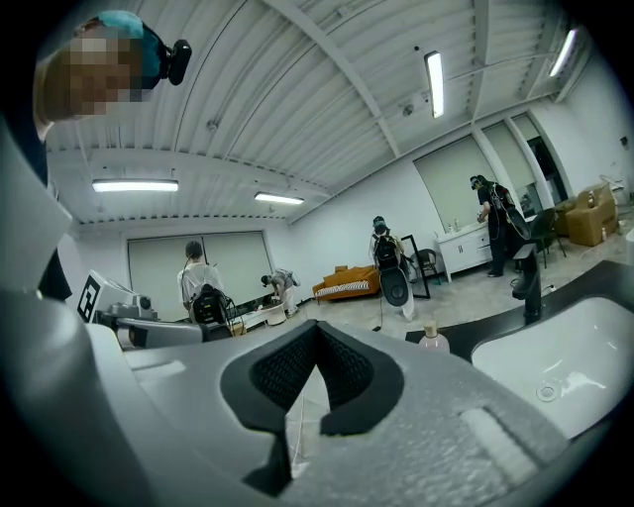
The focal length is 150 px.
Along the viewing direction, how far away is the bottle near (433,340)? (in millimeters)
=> 256 millimeters.
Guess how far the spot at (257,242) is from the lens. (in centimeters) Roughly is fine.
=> 417 centimeters.
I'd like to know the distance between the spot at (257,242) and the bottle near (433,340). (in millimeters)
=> 4431 millimeters.
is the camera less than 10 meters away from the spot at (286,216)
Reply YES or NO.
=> YES.
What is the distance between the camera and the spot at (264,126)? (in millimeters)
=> 1496 millimeters.
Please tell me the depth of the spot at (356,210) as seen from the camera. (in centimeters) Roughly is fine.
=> 361 centimeters.
